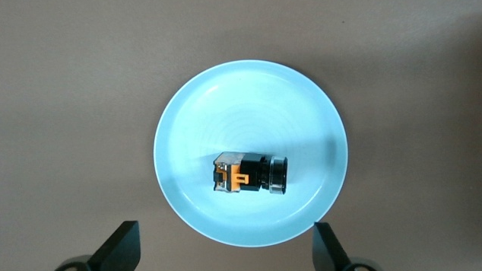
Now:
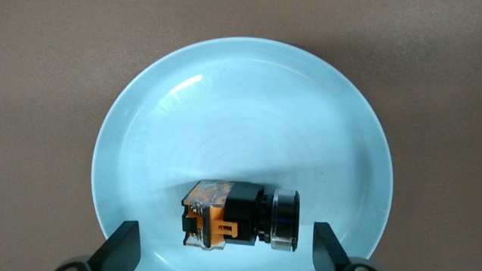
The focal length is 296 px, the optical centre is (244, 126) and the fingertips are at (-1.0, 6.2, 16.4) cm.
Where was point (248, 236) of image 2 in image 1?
[255, 183]
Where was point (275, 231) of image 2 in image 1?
[272, 181]
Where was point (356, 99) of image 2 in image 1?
[325, 100]
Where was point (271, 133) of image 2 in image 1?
[270, 120]
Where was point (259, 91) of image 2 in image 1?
[262, 93]
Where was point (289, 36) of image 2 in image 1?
[282, 58]
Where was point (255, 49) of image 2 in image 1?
[259, 67]
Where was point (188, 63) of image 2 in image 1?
[215, 76]
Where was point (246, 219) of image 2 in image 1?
[254, 173]
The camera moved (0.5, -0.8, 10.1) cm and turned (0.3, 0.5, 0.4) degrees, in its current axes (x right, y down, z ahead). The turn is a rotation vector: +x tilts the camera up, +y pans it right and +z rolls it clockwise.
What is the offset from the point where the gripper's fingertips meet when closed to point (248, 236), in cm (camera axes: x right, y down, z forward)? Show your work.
Same point in image 1: (255, 183)
Lens distortion: small
With the camera's turn undone = (255, 183) rotated by (-0.3, -0.5, -0.4) degrees = (253, 185)
Shift in y = 185 - 236 = -51 px
Pixels from centre = 185 - 126 = 59 px
Depth = (focal length × move down - pixels from centre × move ahead) / shift = (296 × (-0.8) - 59 × 10.1) / (-51) = (-236.8 - 595.9) / (-51) = -832.7 / (-51) = 16.3 cm
Right of the camera = (x - centre x) × depth / focal length = (248 - 244) × 16.3 / 296 = 0.2 cm
Down from the camera = (y - centre y) × depth / focal length = (236 - 126) × 16.3 / 296 = 6.1 cm
Offset = (right, down, depth) - fingertips = (0.2, 6.1, 16.3) - (-1.0, 6.2, 16.4) = (1.2, -0.1, -0.1) cm
If I closed now, would that point be between the fingertips? yes
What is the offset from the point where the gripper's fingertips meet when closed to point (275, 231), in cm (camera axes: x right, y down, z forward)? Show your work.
Same point in image 1: (272, 181)
Lens distortion: small
With the camera's turn undone = (272, 181) rotated by (-0.3, -0.5, -0.4) degrees = (270, 182)
Shift in y = 182 - 231 = -49 px
Pixels from centre = 182 - 126 = 56 px
Depth = (focal length × move down - pixels from centre × move ahead) / shift = (296 × (-0.8) - 56 × 10.1) / (-49) = (-236.8 - 565.6) / (-49) = -802.4 / (-49) = 16.4 cm
Right of the camera = (x - centre x) × depth / focal length = (275 - 244) × 16.4 / 296 = 1.7 cm
Down from the camera = (y - centre y) × depth / focal length = (231 - 126) × 16.4 / 296 = 5.8 cm
Offset = (right, down, depth) - fingertips = (1.7, 5.8, 16.4) - (-1.0, 6.2, 16.4) = (2.7, -0.4, 0.0) cm
If I closed now, would that point be between the fingertips? maybe
